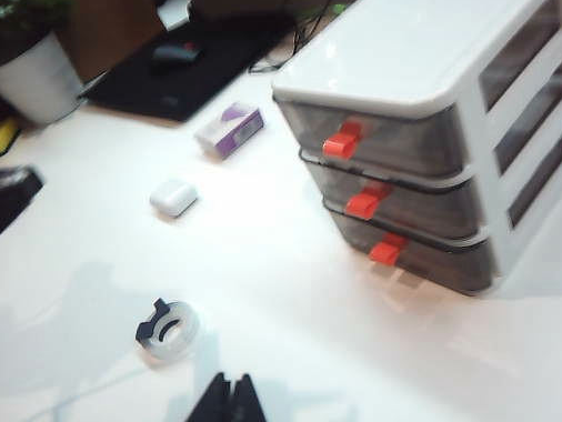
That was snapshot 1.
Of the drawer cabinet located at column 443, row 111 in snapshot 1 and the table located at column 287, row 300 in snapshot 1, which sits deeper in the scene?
The table.
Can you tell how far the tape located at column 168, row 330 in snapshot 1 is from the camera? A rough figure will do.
~43 centimeters.
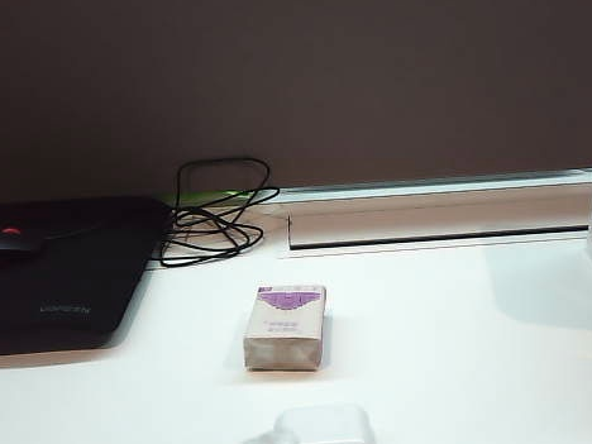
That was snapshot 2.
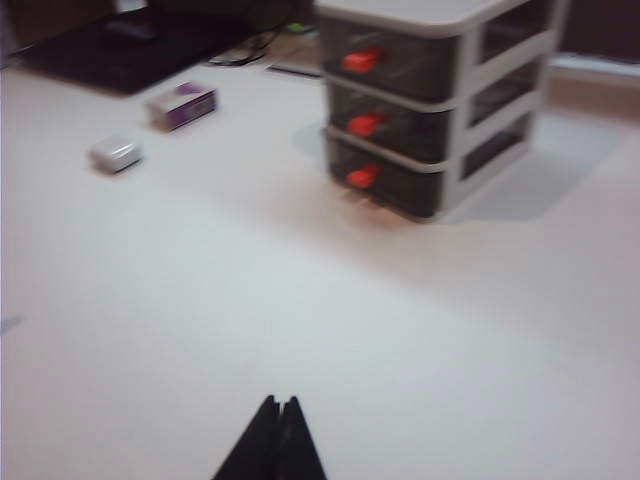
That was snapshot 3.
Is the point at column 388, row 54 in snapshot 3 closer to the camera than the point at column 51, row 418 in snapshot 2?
Yep.
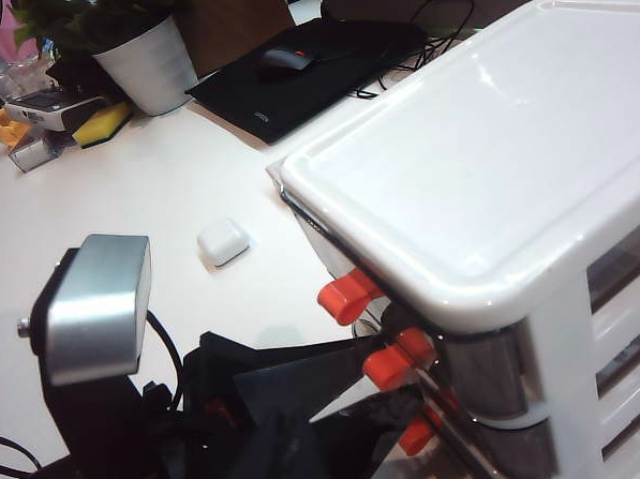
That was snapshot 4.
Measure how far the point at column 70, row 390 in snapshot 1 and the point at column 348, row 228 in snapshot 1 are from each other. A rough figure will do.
~27 centimeters.
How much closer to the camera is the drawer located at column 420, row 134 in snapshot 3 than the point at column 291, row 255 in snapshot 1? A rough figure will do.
10 centimeters.
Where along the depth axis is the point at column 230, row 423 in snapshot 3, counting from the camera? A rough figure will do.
~27 centimeters.
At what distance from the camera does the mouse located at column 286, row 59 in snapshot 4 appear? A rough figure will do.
~73 centimeters.
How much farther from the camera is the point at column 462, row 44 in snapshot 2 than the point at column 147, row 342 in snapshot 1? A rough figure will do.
21 centimeters.
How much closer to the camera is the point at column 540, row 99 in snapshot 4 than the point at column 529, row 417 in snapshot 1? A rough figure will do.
10 centimeters.
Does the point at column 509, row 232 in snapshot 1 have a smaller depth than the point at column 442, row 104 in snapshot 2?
Yep.
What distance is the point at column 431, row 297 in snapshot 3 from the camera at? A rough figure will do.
~32 centimeters.
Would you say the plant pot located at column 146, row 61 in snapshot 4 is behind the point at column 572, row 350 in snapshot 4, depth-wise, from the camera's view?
Yep.
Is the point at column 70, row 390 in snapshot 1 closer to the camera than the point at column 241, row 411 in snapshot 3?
Nope.
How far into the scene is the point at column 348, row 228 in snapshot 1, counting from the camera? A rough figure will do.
~39 centimeters.
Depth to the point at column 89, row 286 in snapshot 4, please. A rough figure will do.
~15 centimeters.
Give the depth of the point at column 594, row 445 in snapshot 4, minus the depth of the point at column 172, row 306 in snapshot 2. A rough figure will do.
-32 centimeters.
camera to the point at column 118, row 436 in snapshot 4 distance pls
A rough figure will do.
~18 centimeters.
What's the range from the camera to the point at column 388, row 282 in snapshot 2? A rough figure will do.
~51 centimeters.
